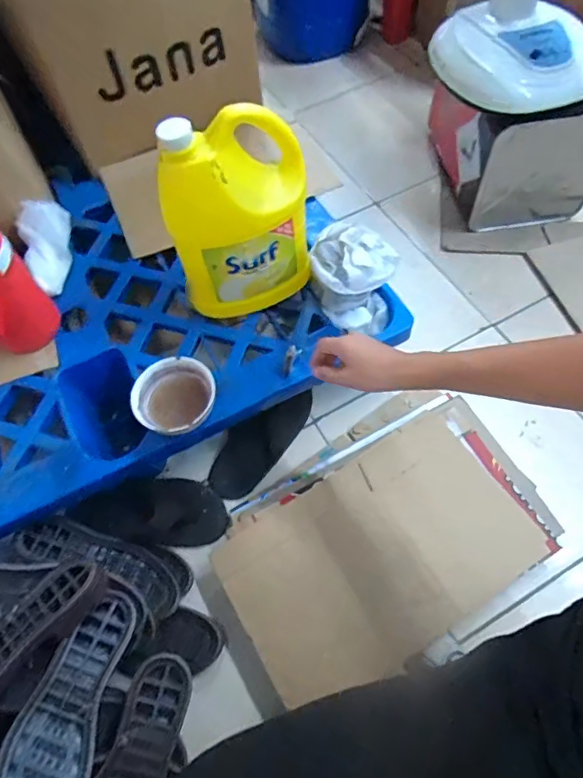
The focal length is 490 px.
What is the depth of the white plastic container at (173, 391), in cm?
71.4
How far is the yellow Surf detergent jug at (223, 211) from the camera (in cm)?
69.6
